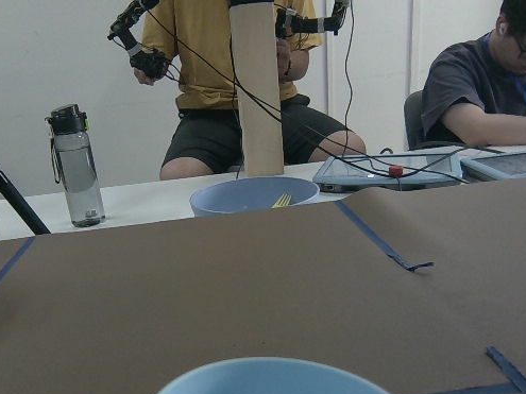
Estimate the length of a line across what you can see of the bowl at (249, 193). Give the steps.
Actual size ≈ 19.6 cm
Endpoints: (190, 201), (316, 186)
Apparent size = √((316 - 190)² + (201 - 186)²) = 127 px
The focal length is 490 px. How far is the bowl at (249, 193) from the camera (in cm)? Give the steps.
Depth = focal length × actual size / apparent size = 490 × 19.6 / 127 = 75.6 cm
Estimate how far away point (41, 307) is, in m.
0.454
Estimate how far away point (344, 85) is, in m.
2.396
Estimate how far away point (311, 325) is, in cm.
37.9
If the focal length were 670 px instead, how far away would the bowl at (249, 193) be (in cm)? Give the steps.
Depth = focal length × actual size / apparent size = 670 × 19.6 / 127 = 103.4 cm
